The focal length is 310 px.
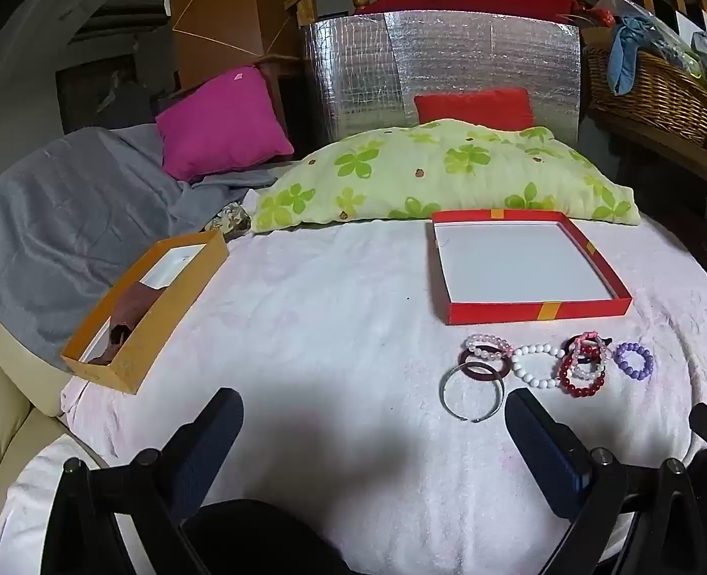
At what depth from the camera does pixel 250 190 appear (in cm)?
77.5

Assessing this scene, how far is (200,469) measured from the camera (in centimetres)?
6.9

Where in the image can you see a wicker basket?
(649,87)

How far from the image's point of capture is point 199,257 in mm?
515

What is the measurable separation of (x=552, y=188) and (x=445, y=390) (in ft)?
1.605

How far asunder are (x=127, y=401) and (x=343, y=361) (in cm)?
33.0

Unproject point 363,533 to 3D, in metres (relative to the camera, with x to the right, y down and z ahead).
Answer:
(0.005, 0.201, 0.194)

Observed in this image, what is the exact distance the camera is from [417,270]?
1.491 feet

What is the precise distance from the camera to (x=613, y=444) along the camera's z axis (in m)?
0.186

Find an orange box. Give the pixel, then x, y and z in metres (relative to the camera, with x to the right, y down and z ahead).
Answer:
(135,339), at (-0.311, 0.069, 0.353)

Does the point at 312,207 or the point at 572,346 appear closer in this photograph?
the point at 572,346

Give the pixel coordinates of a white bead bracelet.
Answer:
[538,365]

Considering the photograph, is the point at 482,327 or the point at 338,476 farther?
the point at 482,327

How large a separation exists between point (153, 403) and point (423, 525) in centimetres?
35.5

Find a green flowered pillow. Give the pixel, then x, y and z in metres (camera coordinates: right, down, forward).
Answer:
[442, 172], at (0.171, -0.227, 0.560)

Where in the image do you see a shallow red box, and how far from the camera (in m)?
[538, 309], 0.316 m

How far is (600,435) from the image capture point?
0.653ft

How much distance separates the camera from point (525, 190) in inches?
20.46

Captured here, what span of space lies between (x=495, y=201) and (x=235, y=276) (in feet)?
1.674

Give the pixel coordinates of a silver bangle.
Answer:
(473, 393)

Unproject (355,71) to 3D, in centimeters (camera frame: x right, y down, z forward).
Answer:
(-0.5, -80.4, 94.1)

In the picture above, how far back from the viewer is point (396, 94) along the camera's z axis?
973 millimetres

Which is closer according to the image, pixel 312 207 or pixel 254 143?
pixel 312 207
